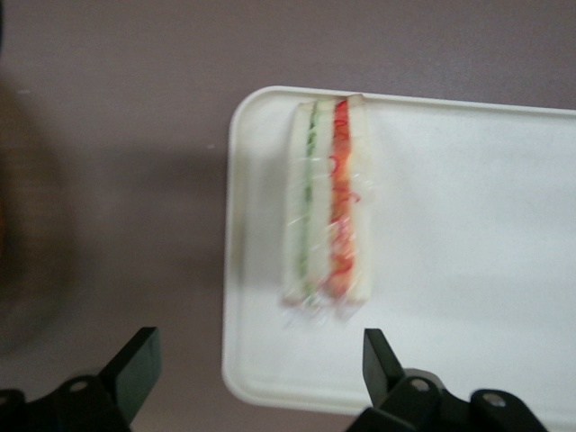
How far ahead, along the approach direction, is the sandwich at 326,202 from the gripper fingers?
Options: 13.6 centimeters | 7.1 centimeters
7.1 centimeters

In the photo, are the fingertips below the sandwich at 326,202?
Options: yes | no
yes

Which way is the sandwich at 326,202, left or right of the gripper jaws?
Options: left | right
right

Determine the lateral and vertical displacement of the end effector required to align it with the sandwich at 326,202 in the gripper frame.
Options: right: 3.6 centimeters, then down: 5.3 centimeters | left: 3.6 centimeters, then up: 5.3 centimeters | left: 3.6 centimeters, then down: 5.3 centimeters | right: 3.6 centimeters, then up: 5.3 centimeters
right: 3.6 centimeters, then up: 5.3 centimeters

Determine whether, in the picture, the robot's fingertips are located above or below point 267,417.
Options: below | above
above

